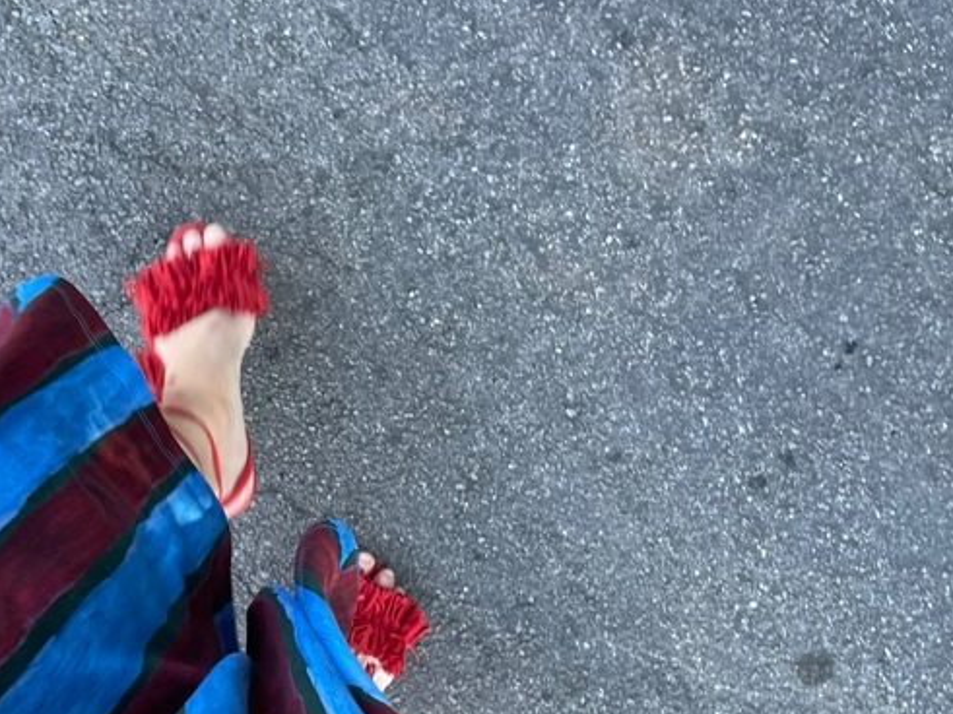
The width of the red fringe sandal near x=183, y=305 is 3.6 in.
